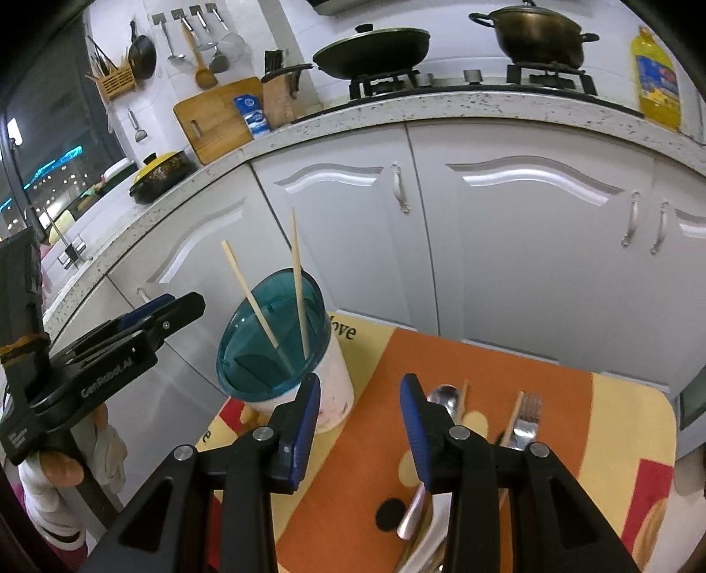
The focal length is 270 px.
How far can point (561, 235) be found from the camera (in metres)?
0.369

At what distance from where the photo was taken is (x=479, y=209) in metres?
0.435

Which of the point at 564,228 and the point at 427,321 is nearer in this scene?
the point at 564,228

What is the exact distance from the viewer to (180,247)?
530 millimetres

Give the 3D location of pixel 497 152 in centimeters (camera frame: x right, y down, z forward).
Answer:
(22.7, -25.8, 33.7)

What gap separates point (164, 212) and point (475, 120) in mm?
624

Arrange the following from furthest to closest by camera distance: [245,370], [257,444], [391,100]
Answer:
[391,100] > [245,370] > [257,444]

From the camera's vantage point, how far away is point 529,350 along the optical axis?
2.026ft

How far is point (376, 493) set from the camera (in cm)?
22.0

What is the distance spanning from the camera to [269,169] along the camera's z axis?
23.90 inches

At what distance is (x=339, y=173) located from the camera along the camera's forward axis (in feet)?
1.738

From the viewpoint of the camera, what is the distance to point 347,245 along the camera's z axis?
698 mm

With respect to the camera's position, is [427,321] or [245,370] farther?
[427,321]

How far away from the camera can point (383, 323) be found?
0.893 m

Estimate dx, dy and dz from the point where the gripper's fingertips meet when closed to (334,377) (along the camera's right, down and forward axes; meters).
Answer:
(-0.020, 0.021, 0.108)

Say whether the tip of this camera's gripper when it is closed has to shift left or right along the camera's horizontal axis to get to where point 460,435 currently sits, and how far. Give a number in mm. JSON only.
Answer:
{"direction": "right", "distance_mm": 33}

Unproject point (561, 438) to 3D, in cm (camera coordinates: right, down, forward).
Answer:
(20.5, 12.5, 19.1)

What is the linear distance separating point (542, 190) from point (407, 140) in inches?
9.78

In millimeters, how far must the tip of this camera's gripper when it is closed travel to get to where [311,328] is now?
133

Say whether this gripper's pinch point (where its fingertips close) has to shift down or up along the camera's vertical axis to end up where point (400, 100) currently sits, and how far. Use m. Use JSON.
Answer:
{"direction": "up", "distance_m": 0.373}

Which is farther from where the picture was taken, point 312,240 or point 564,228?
point 312,240

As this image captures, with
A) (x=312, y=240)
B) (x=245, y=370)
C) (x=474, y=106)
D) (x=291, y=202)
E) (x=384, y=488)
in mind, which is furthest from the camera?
(x=312, y=240)

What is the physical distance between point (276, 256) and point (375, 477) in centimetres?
70.5

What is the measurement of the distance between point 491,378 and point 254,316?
264 millimetres

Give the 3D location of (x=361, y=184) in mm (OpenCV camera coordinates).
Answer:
(13, -271, 528)

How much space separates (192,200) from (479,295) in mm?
716

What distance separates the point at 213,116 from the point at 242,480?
108.6cm
